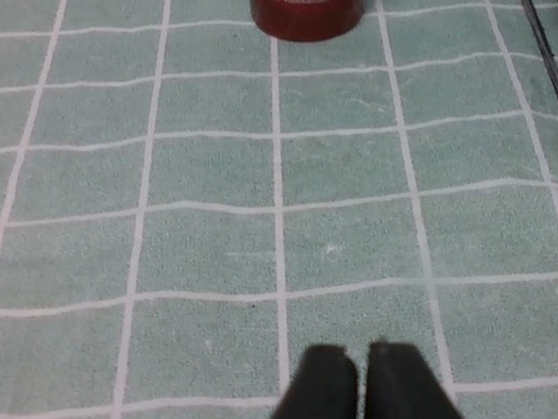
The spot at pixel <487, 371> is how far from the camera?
27.9 centimeters or so.

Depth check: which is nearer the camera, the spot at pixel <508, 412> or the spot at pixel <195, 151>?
The spot at pixel <508, 412> is the nearer one.

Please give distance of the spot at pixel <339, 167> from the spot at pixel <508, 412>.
They're about 11.5 centimeters apart.

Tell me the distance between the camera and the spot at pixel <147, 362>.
Its depth is about 29.1 centimeters.

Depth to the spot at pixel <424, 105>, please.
Roughly 36.9 centimeters from the viewpoint.

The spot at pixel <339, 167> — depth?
That's 34.8 centimeters.

